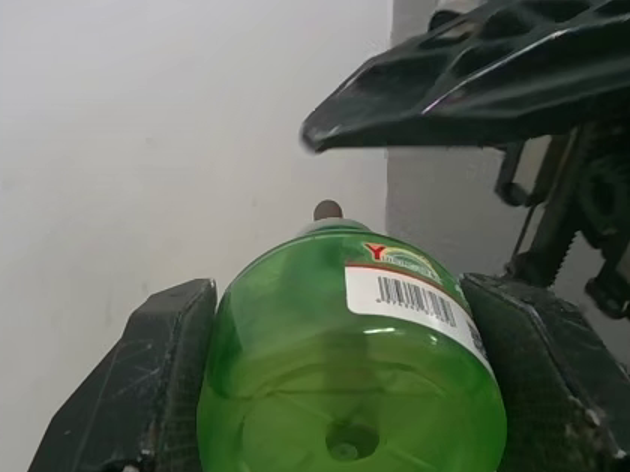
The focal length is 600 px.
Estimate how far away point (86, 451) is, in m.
0.061
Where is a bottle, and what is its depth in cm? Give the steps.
Pixel: (351, 384)
Edges: (204, 379), (495, 379)
Size in the image = 495 − 204 = 291 px
Physical size ≈ 3.9 cm
Depth = focal length × physical size / size in the image = 600 × 3.9 / 291 = 8.0 cm
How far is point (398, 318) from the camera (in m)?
0.073
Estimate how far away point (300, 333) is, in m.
0.075
